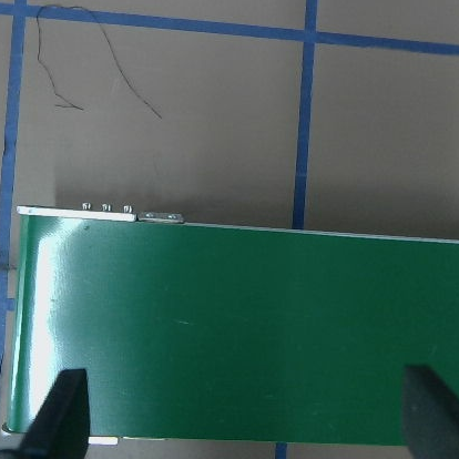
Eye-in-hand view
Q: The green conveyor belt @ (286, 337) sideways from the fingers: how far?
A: 4.9 cm right.
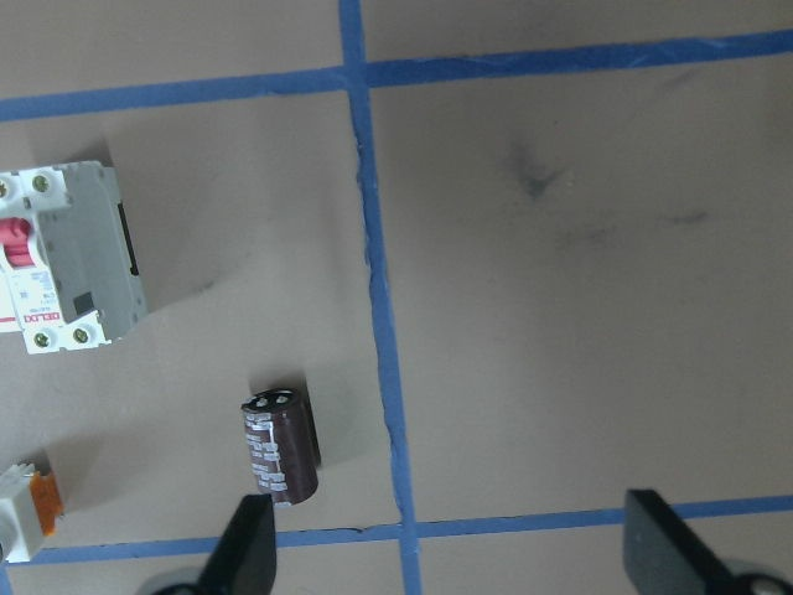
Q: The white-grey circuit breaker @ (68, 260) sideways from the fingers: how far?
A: 14.4 cm left.
